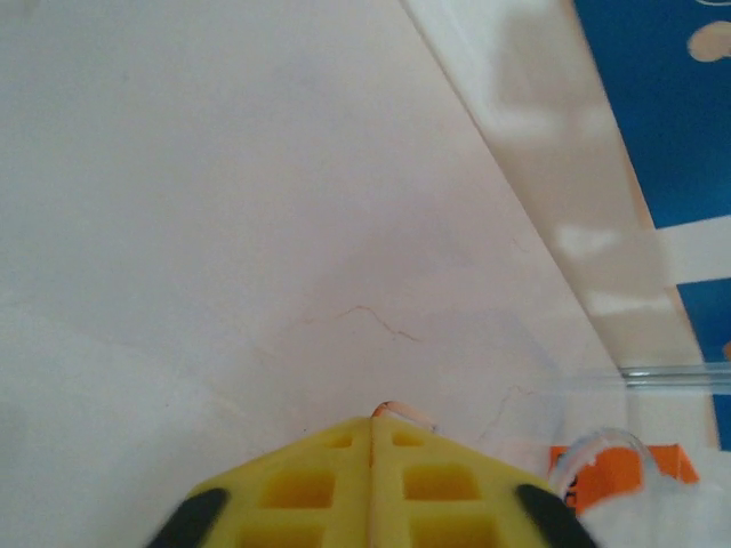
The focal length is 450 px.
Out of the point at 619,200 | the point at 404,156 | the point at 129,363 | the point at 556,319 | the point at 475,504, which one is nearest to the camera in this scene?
the point at 475,504

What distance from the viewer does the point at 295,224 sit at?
26.7 cm

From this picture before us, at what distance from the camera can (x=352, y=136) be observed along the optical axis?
32.4cm

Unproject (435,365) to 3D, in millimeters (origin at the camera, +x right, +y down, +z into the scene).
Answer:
(55, 73, 355)

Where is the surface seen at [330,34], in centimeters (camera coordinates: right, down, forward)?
(-2.6, -17.4, 32.6)

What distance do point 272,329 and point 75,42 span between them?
15.6cm

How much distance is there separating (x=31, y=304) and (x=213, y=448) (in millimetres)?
96

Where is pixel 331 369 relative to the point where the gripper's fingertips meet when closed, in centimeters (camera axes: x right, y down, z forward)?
(-2.2, 2.3, 17.6)

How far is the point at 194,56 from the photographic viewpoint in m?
0.233

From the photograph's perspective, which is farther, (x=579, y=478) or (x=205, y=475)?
(x=579, y=478)

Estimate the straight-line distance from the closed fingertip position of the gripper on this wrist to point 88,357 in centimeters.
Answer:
13.4

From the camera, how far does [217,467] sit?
203 millimetres

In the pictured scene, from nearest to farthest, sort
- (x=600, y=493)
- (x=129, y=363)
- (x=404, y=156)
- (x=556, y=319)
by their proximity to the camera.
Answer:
(x=129, y=363) → (x=404, y=156) → (x=600, y=493) → (x=556, y=319)

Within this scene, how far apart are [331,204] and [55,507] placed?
0.207 metres

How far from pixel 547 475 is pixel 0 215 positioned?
0.523 m

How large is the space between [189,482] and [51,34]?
0.195m

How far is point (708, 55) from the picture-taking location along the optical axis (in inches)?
15.58

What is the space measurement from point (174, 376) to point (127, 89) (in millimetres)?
131

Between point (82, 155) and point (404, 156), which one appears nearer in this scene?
point (82, 155)

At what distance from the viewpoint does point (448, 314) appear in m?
0.385

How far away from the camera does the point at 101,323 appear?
17.7cm

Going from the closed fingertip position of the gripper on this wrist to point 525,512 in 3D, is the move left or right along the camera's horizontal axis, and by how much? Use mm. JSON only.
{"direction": "right", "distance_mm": 19}

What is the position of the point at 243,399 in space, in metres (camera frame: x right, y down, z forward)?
(-0.060, 0.062, 0.220)

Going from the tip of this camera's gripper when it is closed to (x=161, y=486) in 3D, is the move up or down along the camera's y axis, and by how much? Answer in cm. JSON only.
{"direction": "down", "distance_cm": 5.3}

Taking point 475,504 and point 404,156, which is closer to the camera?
point 475,504

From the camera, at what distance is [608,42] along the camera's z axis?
40.8cm

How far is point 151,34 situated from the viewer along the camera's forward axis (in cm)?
21.6
